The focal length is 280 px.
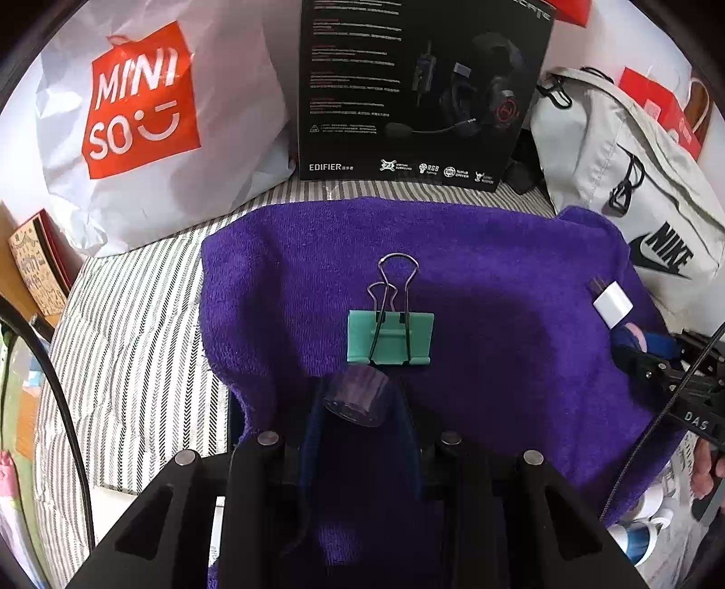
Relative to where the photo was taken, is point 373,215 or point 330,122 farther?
point 330,122

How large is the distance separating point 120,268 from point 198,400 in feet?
0.489

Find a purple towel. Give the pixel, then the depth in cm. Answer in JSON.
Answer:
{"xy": [499, 272], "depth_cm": 18.0}

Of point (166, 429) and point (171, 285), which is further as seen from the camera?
point (171, 285)

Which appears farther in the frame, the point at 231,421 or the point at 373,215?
the point at 373,215

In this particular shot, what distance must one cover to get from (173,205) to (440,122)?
22.5 centimetres

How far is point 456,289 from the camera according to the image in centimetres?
16.8

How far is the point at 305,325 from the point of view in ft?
0.466

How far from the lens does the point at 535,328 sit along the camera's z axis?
0.518ft

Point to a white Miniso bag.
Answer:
[136, 113]

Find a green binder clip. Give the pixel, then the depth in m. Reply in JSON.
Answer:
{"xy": [389, 338], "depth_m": 0.132}

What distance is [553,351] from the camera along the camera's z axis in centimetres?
14.9

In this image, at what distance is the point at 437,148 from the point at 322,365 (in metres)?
0.216

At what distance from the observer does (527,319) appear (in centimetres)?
16.1

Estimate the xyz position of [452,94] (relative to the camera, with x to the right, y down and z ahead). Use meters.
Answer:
(0.078, -0.184, 0.169)

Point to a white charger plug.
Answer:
[612,304]

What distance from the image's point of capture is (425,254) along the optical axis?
17.3 cm

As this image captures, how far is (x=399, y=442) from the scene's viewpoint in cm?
11.7

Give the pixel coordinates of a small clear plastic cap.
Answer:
(358, 398)

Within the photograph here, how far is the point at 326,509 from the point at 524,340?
14.6 cm

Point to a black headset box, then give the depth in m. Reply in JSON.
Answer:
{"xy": [421, 91], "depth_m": 0.168}

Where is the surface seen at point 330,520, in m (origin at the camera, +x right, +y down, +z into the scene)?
(-0.012, 0.088, 0.095)

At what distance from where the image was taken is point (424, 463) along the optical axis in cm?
6.7
